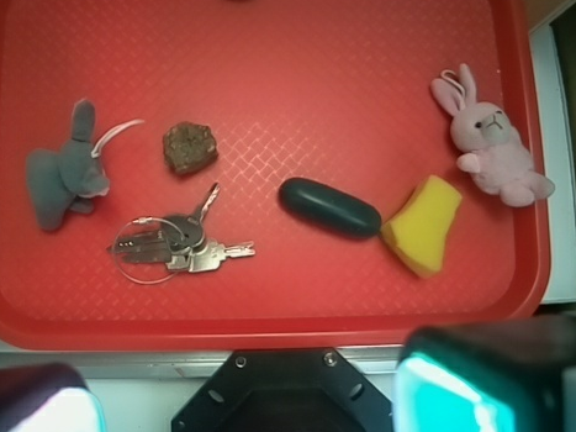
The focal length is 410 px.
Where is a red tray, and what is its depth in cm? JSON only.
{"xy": [373, 16], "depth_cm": 29.9}
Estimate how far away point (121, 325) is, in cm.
27.7
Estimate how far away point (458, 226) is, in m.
0.289
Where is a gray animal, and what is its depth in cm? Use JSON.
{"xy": [65, 172], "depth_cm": 25.1}
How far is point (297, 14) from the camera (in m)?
0.298
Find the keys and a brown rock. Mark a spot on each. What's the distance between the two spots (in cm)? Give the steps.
Keys: pixel (175, 245), depth ~ 28.0 cm
Brown rock: pixel (190, 148), depth ~ 26.6 cm
Difference across the image ~ 6.4 cm
Depth difference = 28.0 - 26.6 = 1.4 cm
Total distance = sqrt(difference across the image**2 + depth difference**2) = sqrt(6.4**2 + 1.4**2) = 6.6 cm
